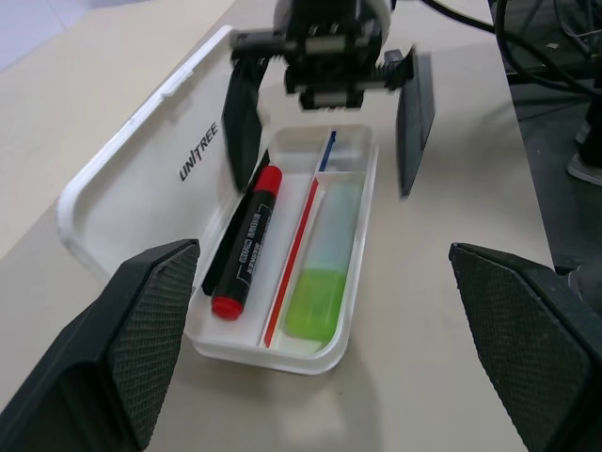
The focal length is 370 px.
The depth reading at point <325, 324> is 175 millimeters.
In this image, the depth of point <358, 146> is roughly 280 millimeters.
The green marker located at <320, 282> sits 188 millimeters from the camera.
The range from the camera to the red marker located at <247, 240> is 216 millimeters.
